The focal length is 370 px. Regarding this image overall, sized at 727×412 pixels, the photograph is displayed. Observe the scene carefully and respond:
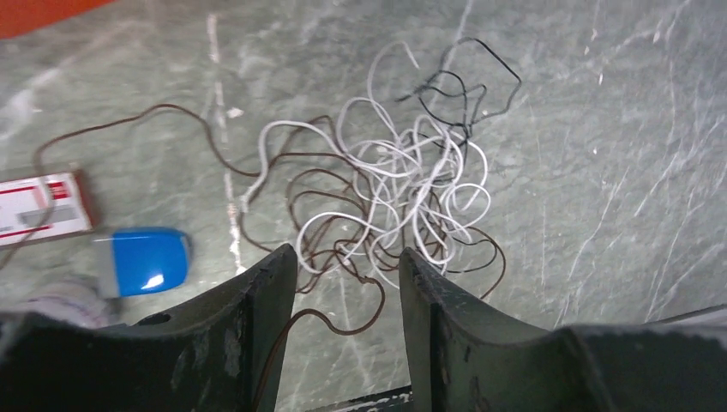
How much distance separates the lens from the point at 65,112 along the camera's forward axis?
227 mm

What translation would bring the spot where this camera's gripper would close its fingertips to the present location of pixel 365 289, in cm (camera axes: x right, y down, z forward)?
(0.9, 5.2, 16.6)

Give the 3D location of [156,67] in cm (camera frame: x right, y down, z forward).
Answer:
(-13.3, -9.1, 23.6)

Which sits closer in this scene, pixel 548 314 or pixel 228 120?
pixel 228 120

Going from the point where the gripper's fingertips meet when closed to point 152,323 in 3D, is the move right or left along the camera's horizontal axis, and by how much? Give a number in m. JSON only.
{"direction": "left", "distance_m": 0.036}

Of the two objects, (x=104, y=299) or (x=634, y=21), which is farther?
(x=634, y=21)

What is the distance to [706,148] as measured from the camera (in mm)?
408

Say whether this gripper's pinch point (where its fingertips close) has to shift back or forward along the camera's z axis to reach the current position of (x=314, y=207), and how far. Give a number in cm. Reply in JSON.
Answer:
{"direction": "forward", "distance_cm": 13.8}

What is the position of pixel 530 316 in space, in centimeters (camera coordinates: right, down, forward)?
(17.3, 11.1, 38.0)

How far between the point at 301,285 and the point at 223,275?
0.197 ft

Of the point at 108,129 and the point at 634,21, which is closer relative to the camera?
the point at 108,129

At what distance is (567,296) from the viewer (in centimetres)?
39.0

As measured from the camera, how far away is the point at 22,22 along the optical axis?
0.208m

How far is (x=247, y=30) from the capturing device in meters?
0.248

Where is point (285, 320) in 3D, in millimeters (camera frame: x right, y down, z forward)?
(-26, 38, 125)

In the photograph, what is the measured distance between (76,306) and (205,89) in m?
0.155

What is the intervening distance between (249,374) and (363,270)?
22.6 centimetres

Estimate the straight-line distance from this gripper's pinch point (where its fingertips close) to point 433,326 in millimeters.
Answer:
72

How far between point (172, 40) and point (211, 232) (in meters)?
0.130

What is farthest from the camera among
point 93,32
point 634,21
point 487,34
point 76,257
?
point 634,21

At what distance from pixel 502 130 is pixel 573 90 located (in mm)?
82

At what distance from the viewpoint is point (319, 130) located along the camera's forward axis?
0.276 meters

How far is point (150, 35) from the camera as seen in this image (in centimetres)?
23.2

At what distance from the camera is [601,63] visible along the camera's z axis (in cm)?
34.1

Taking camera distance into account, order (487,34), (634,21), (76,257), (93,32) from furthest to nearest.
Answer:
1. (634,21)
2. (487,34)
3. (76,257)
4. (93,32)

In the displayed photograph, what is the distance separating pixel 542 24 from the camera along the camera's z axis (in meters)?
0.313

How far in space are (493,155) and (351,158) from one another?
0.130 metres
